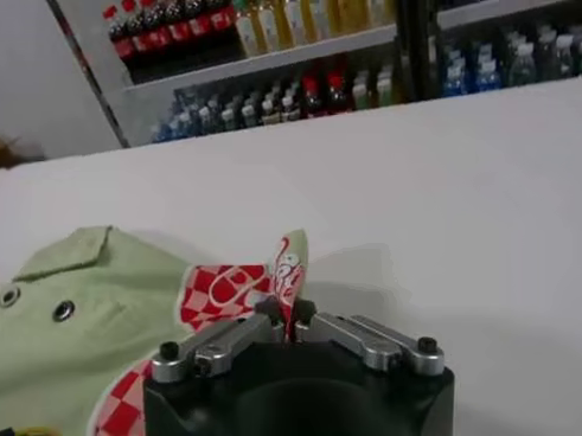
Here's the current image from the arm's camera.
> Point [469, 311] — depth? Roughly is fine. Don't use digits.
two hundred twelve millimetres
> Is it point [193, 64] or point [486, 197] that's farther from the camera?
point [193, 64]
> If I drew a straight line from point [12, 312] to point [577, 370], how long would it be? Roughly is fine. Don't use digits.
three hundred eighty-one millimetres
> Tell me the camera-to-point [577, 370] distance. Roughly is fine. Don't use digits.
one hundred seventy-five millimetres
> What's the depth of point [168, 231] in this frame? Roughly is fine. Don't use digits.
three hundred fifty-three millimetres
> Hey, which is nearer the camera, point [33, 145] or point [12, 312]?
point [12, 312]
